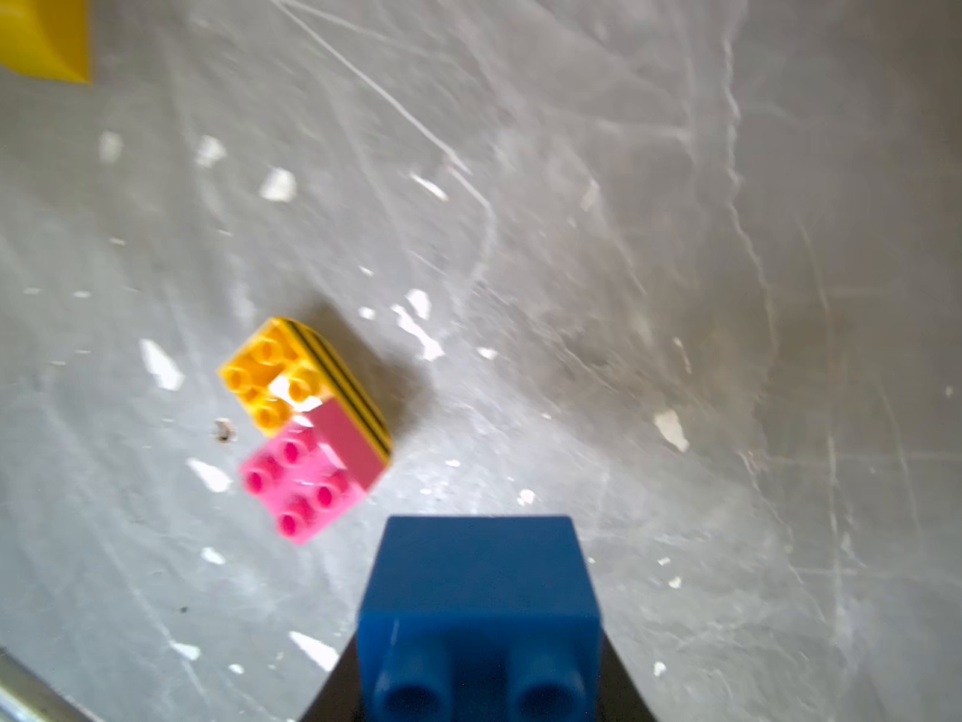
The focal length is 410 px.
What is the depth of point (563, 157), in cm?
13.9
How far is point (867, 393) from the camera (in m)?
0.137
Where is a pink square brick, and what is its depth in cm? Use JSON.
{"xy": [317, 467], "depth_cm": 13.0}
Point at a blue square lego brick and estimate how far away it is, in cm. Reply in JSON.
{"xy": [481, 635], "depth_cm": 5.8}
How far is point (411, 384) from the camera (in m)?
0.161
